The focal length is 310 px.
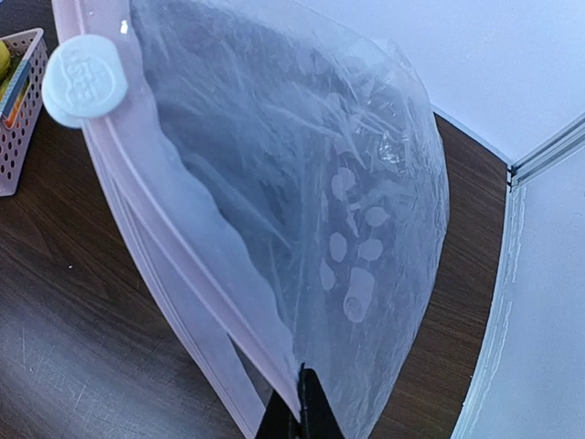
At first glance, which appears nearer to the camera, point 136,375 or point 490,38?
point 136,375

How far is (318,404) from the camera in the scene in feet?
0.230

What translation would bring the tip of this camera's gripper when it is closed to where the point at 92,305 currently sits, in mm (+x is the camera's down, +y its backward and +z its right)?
(29, -152, -197)

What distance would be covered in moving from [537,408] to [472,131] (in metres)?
0.412

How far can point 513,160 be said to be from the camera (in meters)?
0.439

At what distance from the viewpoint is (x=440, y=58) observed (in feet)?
1.227

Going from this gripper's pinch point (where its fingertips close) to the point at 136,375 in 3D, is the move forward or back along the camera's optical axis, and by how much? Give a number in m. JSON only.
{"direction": "forward", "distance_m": 0.140}

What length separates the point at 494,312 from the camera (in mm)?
333

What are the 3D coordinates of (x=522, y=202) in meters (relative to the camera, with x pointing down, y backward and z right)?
(-0.024, -0.414, 0.368)

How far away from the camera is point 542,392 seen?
0.230 m

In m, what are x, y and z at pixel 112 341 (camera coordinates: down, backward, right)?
(0.115, -0.238, -0.171)

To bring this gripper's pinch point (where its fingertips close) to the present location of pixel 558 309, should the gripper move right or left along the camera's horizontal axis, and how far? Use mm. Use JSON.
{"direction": "right", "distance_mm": 316}

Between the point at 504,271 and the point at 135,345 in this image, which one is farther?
the point at 504,271

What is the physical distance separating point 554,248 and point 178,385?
481 mm

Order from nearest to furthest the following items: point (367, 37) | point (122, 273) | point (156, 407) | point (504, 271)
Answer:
point (156, 407) < point (122, 273) < point (504, 271) < point (367, 37)

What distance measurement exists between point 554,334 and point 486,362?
0.305 ft

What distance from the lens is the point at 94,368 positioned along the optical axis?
22.4 cm

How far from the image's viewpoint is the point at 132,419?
216mm

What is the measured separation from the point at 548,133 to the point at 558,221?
0.148 metres

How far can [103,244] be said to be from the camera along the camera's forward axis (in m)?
0.266

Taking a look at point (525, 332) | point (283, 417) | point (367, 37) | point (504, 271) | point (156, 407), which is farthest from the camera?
point (367, 37)

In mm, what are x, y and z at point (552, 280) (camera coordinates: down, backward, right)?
(82, -303, 333)

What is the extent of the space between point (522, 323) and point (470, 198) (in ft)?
0.611

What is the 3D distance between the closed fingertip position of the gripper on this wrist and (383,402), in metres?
0.235

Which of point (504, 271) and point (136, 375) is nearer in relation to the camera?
point (136, 375)

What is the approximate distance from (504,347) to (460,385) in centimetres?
9.0

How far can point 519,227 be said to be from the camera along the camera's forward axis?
0.396m
